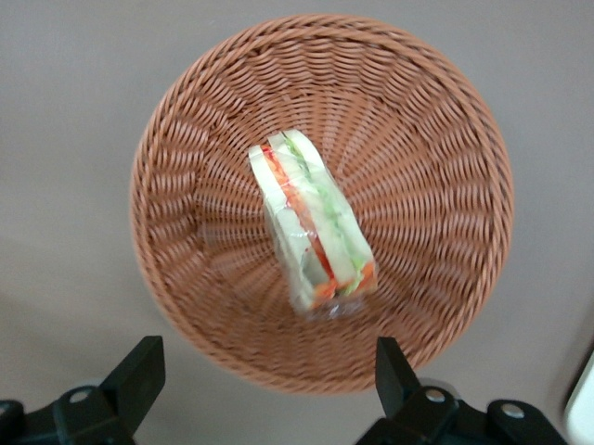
Question: Locate a sandwich with one point.
Answer: <311, 227>

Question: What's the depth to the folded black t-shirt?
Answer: No folded black t-shirt in this image

